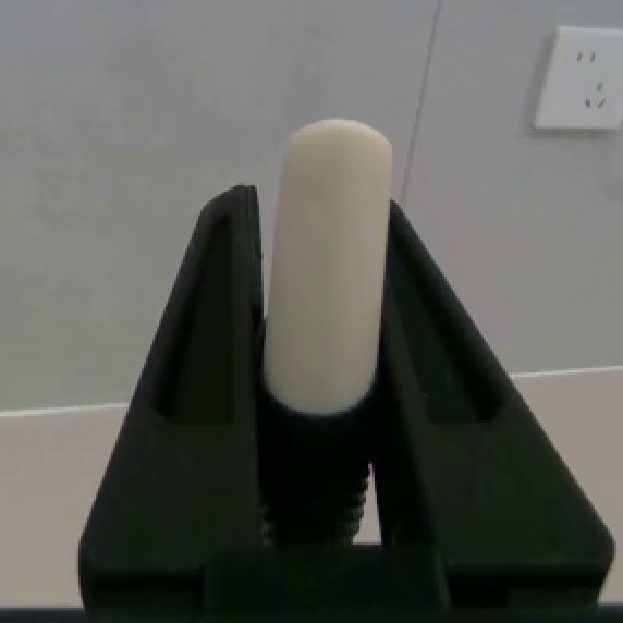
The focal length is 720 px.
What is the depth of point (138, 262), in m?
0.593
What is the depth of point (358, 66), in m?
0.565
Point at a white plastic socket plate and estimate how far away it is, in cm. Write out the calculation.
Pixel: (593, 64)
Opposite edges: (577, 126), (603, 30)
Size in the image = sqrt((603 - 577)^2 + (126 - 30)^2) = 99 px
True size: about 8.3 cm
Distance = focal length * true size / size in the image = 720 * 8.3 / 99 = 60.4 cm
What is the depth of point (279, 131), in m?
0.570
